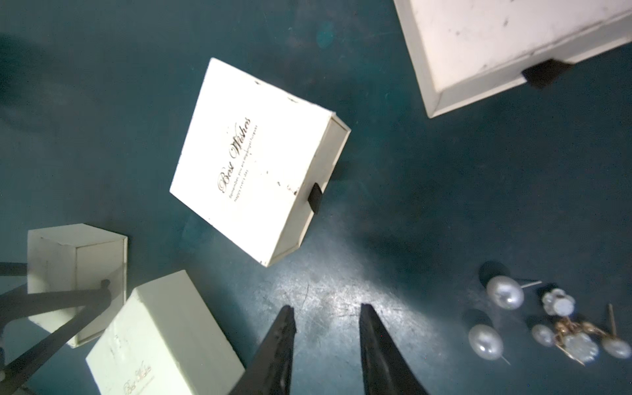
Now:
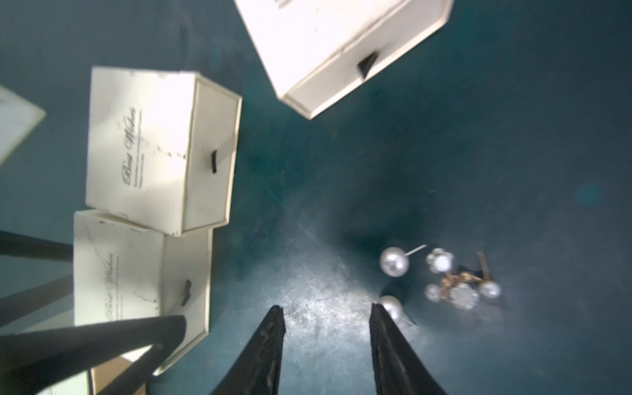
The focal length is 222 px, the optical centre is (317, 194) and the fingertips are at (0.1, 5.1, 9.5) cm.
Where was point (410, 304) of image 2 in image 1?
[507, 339]
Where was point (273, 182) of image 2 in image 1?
[369, 177]
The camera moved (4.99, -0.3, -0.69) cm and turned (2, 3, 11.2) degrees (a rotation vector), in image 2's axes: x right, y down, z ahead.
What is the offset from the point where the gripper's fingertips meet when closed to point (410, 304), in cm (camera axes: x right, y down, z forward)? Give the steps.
Match in image 1: (507, 339)
Lens distortion: small
Without the rotation = (507, 339) rotated by (-2, -3, -11.2) degrees = (515, 305)
Parallax in x = 515 - 410 = 105 px
Pixels from centre = 515 - 317 = 198 px
Depth = (focal length * move right - pixels from centre * move ahead) / parallax = (222 * 4.99 - 198 * (-0.69)) / 105 = (1107.78 - (-136.62)) / 105 = 1244.4 / 105 = 11.9 cm
Right of the camera ~ 5.0 cm
Down from the camera ~ 5.5 cm
Offset = (right, down, depth) - fingertips = (5.0, 5.5, 11.9) - (0.1, 5.1, 9.5) = (4.9, 0.4, 2.4) cm
Between the fingers? no
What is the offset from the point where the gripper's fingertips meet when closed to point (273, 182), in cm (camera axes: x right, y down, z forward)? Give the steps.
Match in image 1: (369, 177)
Lens distortion: small
Without the rotation = (369, 177) rotated by (-2, -3, -11.2) degrees = (353, 176)
Parallax in x = 353 - 273 = 80 px
Pixels from centre = 353 - 317 = 36 px
Depth = (focal length * move right - pixels from centre * move ahead) / parallax = (222 * 4.99 - 36 * (-0.69)) / 80 = (1107.78 - (-24.84)) / 80 = 1132.62 / 80 = 14.2 cm
Right of the camera = (x - centre x) * depth / focal length = (273 - 317) * 14.2 / 222 = -2.8 cm
Down from the camera = (y - centre y) * depth / focal length = (182 - 194) * 14.2 / 222 = -0.8 cm
Offset = (right, down, depth) - fingertips = (-2.8, -0.8, 14.2) - (0.1, 5.1, 9.5) = (-2.9, -5.9, 4.7) cm
Between the fingers? no
